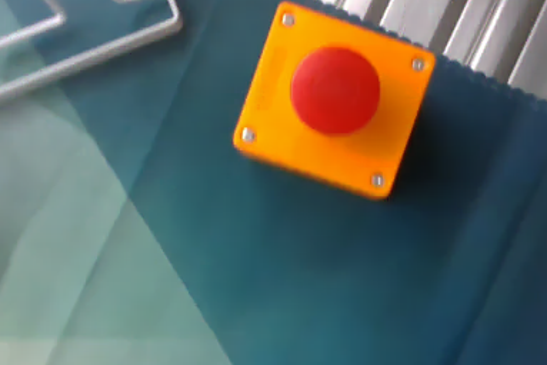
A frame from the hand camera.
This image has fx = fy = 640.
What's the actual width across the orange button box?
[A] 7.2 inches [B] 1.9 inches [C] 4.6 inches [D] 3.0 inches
D
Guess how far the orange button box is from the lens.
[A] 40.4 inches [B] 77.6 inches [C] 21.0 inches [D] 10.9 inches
D
